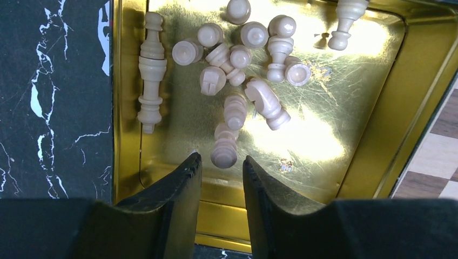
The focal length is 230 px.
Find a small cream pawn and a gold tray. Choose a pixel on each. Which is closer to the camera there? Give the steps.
Small cream pawn: at (223, 156), depth ~ 13.4 cm
Gold tray: at (361, 108), depth ~ 16.9 cm
Comparison: 13.4 < 16.9
Answer: small cream pawn
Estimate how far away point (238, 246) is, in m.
0.162
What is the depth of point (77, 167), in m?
0.206
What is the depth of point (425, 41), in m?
0.132
